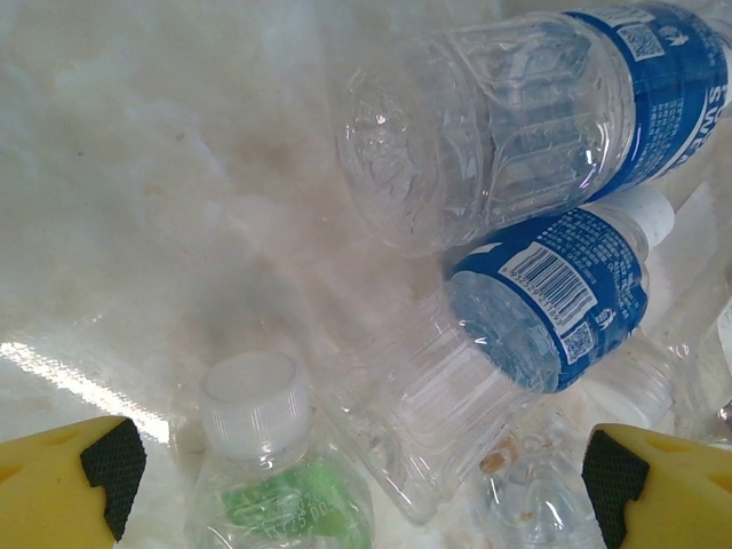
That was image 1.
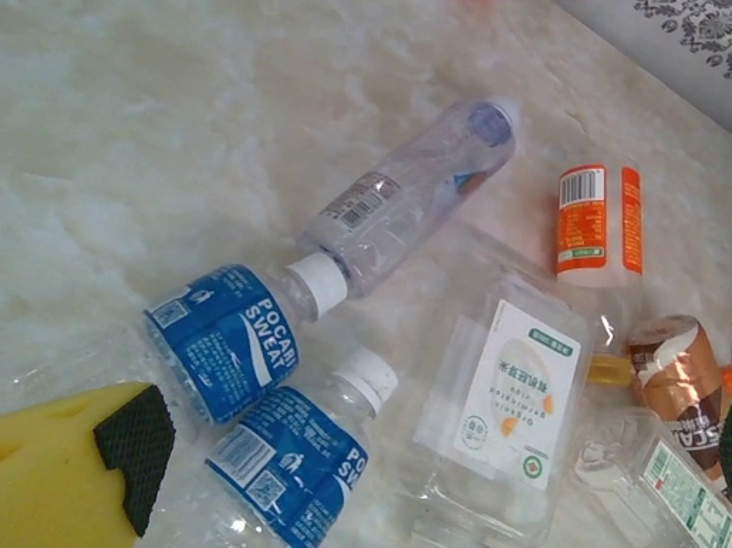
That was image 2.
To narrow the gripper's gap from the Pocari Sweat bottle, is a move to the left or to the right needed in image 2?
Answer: Left.
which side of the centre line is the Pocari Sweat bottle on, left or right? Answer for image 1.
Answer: Right.
